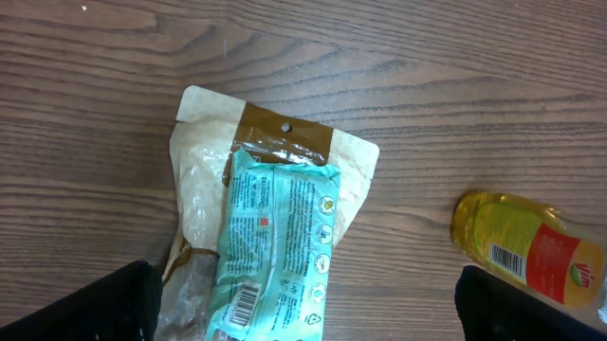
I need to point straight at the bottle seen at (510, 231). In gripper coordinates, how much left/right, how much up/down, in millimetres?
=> Right: 152 mm, then down: 66 mm.
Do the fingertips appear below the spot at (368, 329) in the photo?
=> No.
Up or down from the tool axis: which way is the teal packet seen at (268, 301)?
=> Down.
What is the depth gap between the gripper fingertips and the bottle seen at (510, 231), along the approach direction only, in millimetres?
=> About 111 mm.
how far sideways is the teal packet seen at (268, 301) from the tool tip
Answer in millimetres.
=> Left: 22 mm.
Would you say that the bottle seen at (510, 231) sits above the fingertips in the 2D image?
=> Yes.
